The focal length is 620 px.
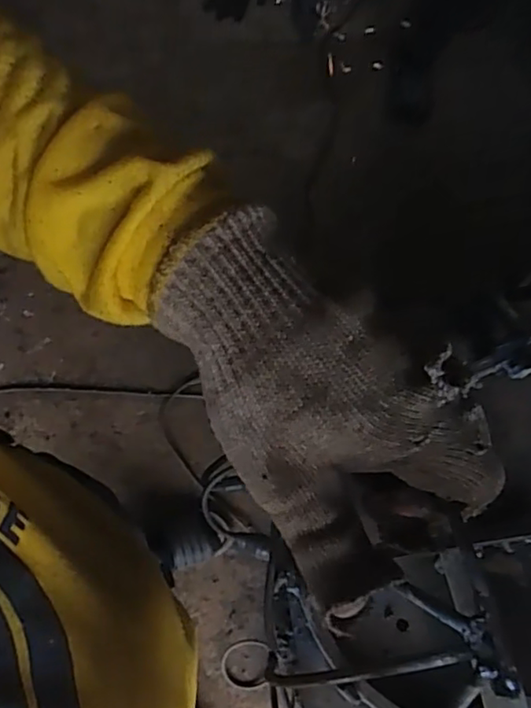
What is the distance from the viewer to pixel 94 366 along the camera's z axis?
135.6cm

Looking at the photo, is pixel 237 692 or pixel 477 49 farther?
pixel 477 49

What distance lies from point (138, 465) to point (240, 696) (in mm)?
489

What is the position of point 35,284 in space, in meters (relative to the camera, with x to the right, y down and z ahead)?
(-0.525, -0.156, 1.424)

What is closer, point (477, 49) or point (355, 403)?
point (355, 403)

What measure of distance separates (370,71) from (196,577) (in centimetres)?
129.3

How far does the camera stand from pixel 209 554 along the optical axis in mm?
1186

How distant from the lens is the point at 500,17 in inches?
60.57

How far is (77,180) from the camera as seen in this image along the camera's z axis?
21.9 centimetres

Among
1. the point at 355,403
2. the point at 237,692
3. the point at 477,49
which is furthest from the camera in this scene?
the point at 477,49

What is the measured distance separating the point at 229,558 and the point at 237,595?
7.2 centimetres

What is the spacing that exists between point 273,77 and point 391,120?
0.37m

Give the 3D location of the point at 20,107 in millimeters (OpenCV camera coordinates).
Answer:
(-87, -87, 226)

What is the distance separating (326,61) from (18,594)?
1.64 m

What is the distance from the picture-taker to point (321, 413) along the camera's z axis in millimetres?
211

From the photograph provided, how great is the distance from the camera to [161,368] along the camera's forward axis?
4.410 ft

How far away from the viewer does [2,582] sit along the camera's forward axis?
0.692ft

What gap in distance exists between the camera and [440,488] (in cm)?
22.4

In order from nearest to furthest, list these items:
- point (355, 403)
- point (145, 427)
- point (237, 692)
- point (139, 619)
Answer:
point (355, 403) < point (139, 619) < point (237, 692) < point (145, 427)

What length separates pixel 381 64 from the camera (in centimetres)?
162.4

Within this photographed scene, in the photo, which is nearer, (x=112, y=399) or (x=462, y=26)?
(x=112, y=399)

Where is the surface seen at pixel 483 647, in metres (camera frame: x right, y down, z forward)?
(0.072, 0.097, 0.197)

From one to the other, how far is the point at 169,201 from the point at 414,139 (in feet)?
4.99
